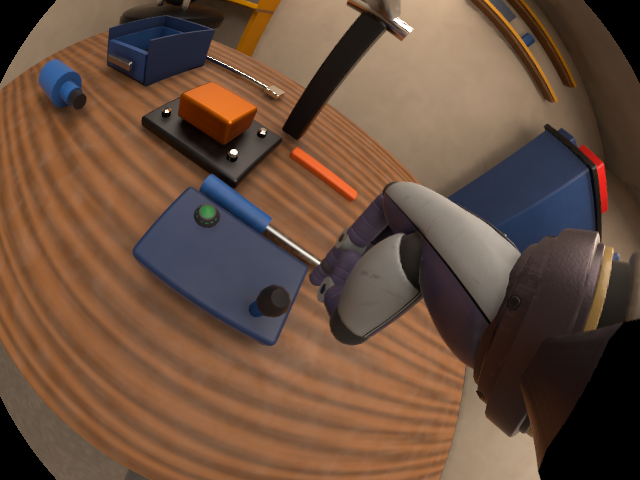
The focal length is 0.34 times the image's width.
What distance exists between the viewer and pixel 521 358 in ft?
0.083

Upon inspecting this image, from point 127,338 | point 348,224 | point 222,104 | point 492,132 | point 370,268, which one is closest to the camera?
point 370,268

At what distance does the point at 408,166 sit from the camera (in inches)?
95.28

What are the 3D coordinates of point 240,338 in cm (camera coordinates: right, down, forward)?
(-10.7, 13.3, 25.5)

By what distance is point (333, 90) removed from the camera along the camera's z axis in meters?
0.345

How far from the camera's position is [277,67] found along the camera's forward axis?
1925 millimetres

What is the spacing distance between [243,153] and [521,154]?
2366 mm

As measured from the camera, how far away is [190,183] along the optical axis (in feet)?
0.995

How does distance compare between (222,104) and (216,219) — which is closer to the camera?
(216,219)

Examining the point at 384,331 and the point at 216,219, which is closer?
the point at 216,219

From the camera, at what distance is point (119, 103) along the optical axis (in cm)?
25.7

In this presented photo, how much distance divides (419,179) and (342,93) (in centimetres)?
142.6

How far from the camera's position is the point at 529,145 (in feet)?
3.974

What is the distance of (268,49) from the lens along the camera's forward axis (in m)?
1.754

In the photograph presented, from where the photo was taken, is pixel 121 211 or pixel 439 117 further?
pixel 439 117

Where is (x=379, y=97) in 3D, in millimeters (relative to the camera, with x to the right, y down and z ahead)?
(644, -1542, 1910)

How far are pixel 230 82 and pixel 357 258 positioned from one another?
637mm

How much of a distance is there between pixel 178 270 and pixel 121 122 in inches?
14.69

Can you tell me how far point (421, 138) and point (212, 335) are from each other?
2.607m

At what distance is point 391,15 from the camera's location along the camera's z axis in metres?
0.177

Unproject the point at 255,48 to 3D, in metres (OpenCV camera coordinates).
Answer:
(-0.770, -2.287, 1.760)

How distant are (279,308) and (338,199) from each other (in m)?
0.352

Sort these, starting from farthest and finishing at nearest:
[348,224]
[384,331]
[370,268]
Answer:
1. [348,224]
2. [384,331]
3. [370,268]
